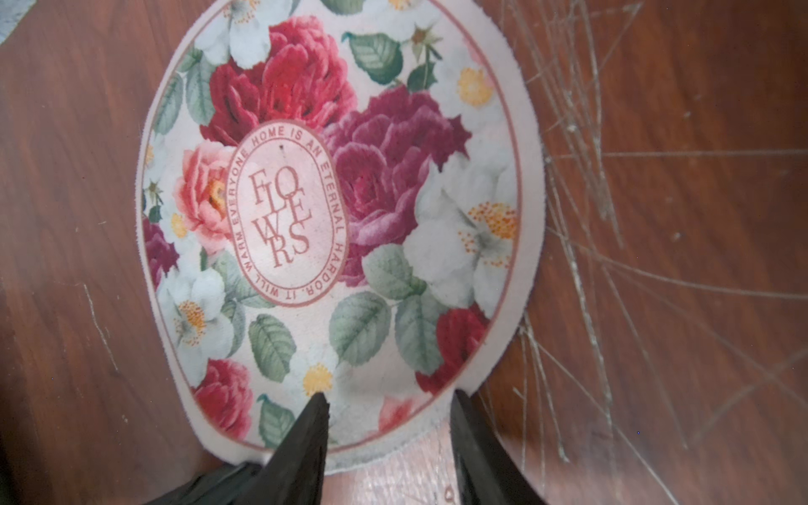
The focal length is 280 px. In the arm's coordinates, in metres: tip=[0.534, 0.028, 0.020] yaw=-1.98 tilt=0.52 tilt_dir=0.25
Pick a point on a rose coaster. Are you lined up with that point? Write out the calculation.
Rose coaster: pixel (341, 174)
Spot straight below the gripper: (400, 399)
Offset right in the picture ≈ -0.023 m
Offset up in the picture ≈ 0.075 m
Picture right, in the arm's axes = (cos(yaw), sin(yaw)) = (cos(-1.98), sin(-1.98)) = (-0.398, -0.917)
Picture up, in the arm's axes = (-sin(yaw), cos(yaw)) = (0.917, -0.398)
Move = offset right × picture right + offset up × picture up = -0.023 × (-0.398, -0.917) + 0.075 × (0.917, -0.398) = (0.078, -0.009) m
Goal = tip + move = (0.534, 0.028) + (0.078, -0.009) = (0.612, 0.019) m
Distance to move = √(0.078² + (-0.009)²) = 0.079 m
Lined up (within 0.02 m)? 0.079 ≥ 0.02, so no
